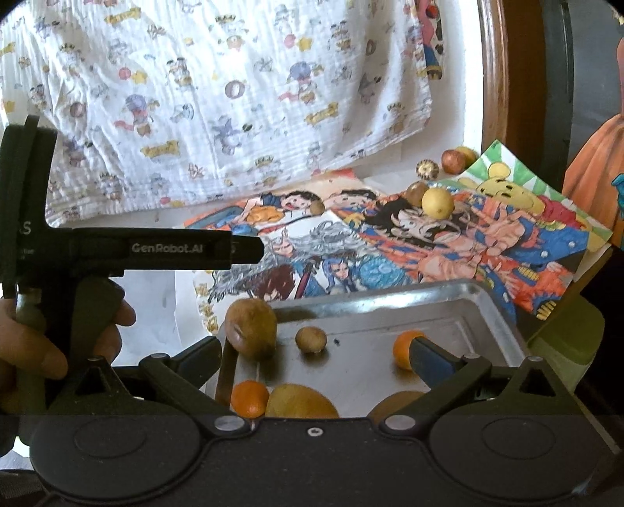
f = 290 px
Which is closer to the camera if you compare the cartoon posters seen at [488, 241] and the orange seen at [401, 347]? The orange
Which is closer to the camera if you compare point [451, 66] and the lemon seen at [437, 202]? The lemon seen at [437, 202]
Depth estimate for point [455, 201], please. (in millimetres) 500 millimetres
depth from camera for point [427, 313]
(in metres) 0.294 metres
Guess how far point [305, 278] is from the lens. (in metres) 0.360 metres
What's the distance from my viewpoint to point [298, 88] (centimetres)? 45.6 centimetres
